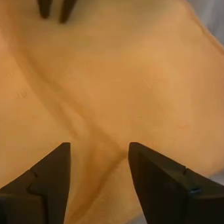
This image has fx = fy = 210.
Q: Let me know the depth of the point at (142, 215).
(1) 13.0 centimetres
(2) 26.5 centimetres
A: 1
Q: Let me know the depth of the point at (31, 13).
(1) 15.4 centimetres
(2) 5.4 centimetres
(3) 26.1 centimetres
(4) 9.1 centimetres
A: 1
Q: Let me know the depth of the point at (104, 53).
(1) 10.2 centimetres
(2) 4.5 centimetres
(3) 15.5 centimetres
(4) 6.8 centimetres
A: 3
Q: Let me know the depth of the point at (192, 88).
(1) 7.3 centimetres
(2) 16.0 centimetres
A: 2
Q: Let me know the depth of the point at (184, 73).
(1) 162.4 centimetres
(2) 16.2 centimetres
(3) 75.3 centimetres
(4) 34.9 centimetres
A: 2
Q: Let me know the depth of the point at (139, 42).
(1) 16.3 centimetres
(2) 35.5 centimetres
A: 1
